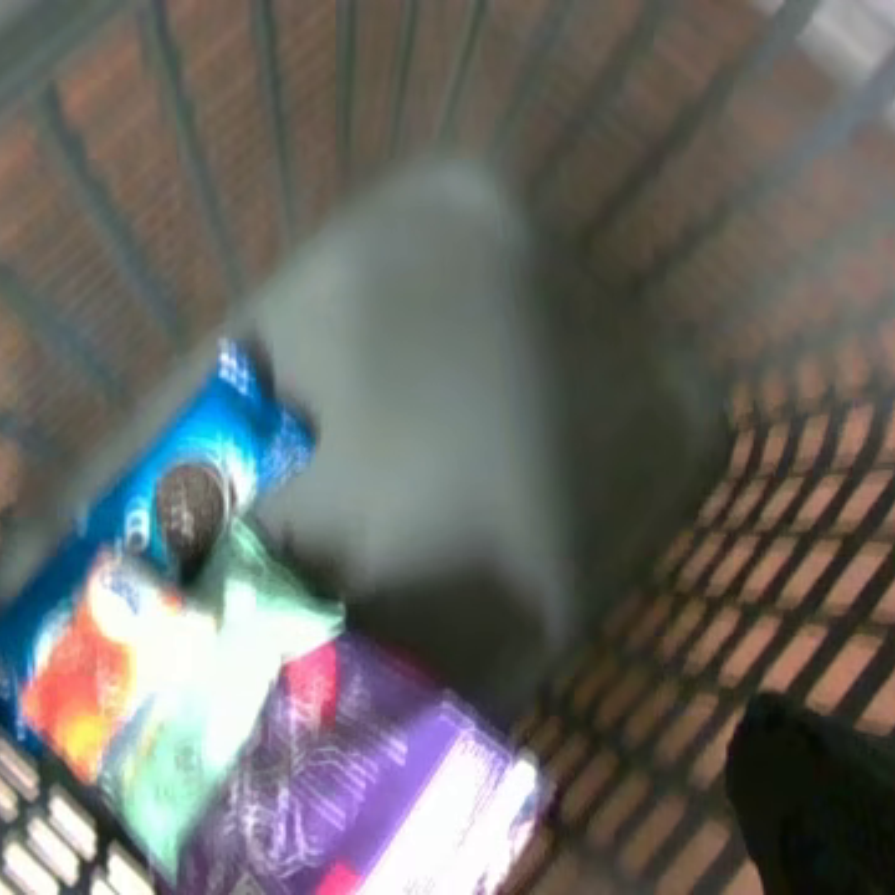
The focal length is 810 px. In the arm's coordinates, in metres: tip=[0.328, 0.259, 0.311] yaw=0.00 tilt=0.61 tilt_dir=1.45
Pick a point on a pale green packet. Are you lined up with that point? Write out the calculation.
Pale green packet: pixel (177, 744)
Going straight down, the gripper lands at: (287, 614)
Gap right in the image ≈ -0.044 m
Gap up in the image ≈ -0.052 m
Image right, in the arm's axes = (cos(yaw), sin(yaw)) = (cos(0.00), sin(0.00)) = (1.000, 0.000)
Image up, in the arm's axes = (-sin(yaw), cos(yaw)) = (0.000, 1.000)
Move = gap right × image right + gap up × image up = -0.044 × (1.000, 0.000) + (-0.052) × (0.000, 1.000) = (-0.044, -0.052) m
New position = tip + move = (0.328, 0.259) + (-0.044, -0.052) = (0.284, 0.207) m
Distance to move = √((-0.044)² + (-0.052)²) = 0.068 m
Lined up (within 0.02 m)? 0.068 ≥ 0.02, so no
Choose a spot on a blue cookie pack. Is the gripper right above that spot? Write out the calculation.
Blue cookie pack: pixel (232, 446)
Going straight down, the gripper lands at: (287, 614)
Gap right in the image ≈ -0.026 m
Gap up in the image ≈ 0.075 m
Image right, in the arm's axes = (cos(yaw), sin(yaw)) = (cos(0.00), sin(0.00)) = (1.000, 0.000)
Image up, in the arm's axes = (-sin(yaw), cos(yaw)) = (0.000, 1.000)
Move = gap right × image right + gap up × image up = -0.026 × (1.000, 0.000) + 0.075 × (0.000, 1.000) = (-0.026, 0.075) m
New position = tip + move = (0.328, 0.259) + (-0.026, 0.075) = (0.302, 0.334) m
Distance to move = √((-0.026)² + 0.075²) = 0.079 m
Lined up (within 0.02 m)? 0.079 ≥ 0.02, so no
